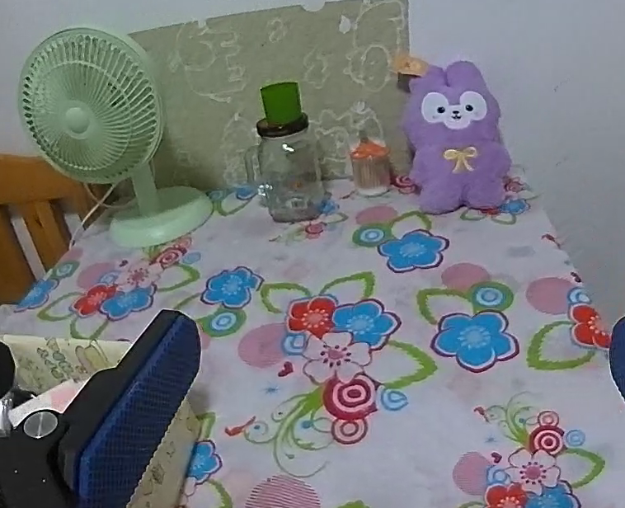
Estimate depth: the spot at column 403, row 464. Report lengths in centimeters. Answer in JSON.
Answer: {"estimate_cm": 35.4}
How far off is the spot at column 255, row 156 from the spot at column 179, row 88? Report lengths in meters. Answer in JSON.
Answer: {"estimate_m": 0.170}
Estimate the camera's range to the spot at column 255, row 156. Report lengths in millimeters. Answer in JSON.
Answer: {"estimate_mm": 826}
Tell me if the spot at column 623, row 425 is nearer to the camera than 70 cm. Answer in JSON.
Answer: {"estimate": true}
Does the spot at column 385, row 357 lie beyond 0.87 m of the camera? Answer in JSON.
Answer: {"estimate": false}
